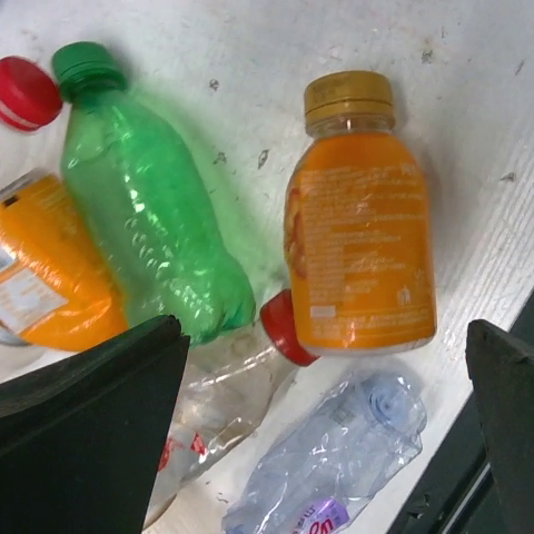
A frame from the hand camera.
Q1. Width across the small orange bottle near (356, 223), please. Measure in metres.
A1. About 0.060 metres

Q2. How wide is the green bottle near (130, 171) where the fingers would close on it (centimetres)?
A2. About 5.7 centimetres

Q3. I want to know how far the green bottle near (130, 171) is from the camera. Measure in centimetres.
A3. About 21.8 centimetres

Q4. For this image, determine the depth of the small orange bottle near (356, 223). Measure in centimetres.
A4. About 18.9 centimetres

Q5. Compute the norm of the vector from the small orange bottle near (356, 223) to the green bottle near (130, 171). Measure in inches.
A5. About 4.3 inches

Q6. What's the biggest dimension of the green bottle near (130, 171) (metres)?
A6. About 0.156 metres

